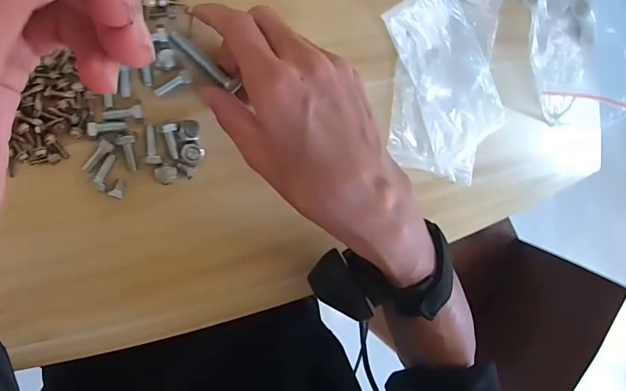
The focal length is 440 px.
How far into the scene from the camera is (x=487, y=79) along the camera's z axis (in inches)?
14.69

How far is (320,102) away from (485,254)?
786 mm

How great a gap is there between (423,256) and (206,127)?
161 mm

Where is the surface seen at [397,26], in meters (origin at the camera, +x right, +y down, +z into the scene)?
(0.071, -0.123, 0.311)

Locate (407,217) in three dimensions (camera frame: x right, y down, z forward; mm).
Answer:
(55, 12, 250)

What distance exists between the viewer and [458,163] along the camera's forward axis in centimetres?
37.9

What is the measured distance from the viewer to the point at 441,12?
332 millimetres

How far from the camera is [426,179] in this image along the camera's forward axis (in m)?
0.369

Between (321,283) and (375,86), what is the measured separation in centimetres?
15.4

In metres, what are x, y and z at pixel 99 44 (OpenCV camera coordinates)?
(-0.053, -0.040, 0.099)

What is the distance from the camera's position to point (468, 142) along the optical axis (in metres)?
0.380

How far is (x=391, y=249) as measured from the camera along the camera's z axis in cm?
23.9

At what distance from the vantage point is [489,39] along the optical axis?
0.365 meters

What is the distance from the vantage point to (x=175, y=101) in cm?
26.7

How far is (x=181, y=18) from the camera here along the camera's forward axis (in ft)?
0.850
